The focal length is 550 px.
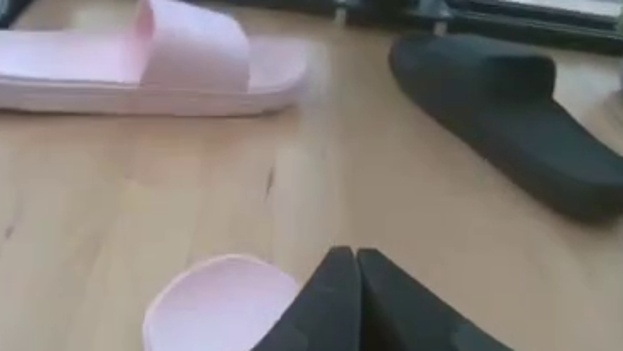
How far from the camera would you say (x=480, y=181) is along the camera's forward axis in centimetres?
39.6

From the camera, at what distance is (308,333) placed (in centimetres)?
7.1

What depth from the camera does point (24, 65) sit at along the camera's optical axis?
360mm

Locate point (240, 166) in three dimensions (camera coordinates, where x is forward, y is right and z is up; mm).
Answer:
(364, -46, 6)

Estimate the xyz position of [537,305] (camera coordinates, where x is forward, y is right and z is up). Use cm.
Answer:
(30.8, 12.5, -7.2)

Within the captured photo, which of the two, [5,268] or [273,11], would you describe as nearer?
[5,268]

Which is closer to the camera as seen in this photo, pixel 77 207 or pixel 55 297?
pixel 55 297

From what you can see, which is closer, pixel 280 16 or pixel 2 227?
pixel 2 227

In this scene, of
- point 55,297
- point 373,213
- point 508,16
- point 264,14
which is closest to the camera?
point 55,297

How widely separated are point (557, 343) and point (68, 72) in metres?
0.336

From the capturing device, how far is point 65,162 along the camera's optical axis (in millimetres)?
337

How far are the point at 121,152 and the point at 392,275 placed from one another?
29.5 cm

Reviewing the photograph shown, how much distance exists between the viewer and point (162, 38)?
36.2 centimetres

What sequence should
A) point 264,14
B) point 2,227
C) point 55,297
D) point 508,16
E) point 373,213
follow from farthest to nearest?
point 508,16 > point 264,14 > point 373,213 > point 2,227 > point 55,297

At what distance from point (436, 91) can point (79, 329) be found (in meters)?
0.313

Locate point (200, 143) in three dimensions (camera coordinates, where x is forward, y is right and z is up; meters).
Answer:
(0.375, -0.075, 0.021)

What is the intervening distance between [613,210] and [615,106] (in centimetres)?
20.7

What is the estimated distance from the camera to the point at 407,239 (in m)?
0.335

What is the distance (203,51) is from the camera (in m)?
0.375

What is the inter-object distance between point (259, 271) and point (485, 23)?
45.4cm

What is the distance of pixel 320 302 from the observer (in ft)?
0.267

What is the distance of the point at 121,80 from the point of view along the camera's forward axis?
36.8 cm

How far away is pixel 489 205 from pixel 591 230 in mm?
69
